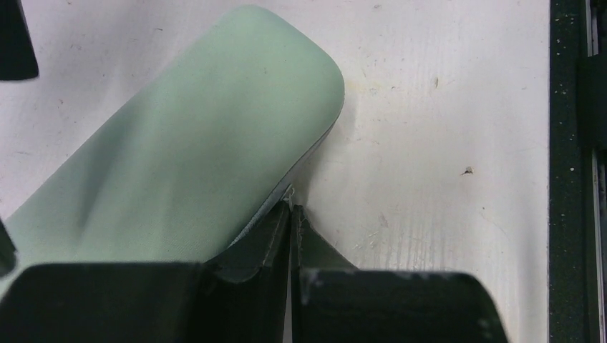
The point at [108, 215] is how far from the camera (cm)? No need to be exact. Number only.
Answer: 11
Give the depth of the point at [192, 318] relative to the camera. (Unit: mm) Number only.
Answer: 35
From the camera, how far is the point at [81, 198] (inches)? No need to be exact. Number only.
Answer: 4
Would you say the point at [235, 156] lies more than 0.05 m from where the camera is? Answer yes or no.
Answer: Yes
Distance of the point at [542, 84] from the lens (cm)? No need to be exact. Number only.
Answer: 16
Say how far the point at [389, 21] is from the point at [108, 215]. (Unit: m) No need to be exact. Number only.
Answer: 0.17
